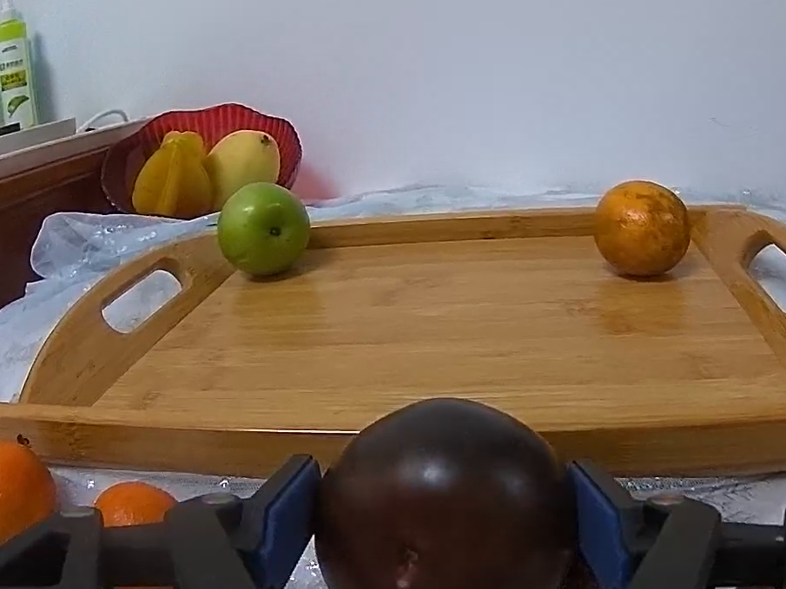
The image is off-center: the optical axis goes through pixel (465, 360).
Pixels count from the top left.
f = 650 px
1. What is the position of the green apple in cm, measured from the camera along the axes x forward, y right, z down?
[37.2, -10.6, -4.9]
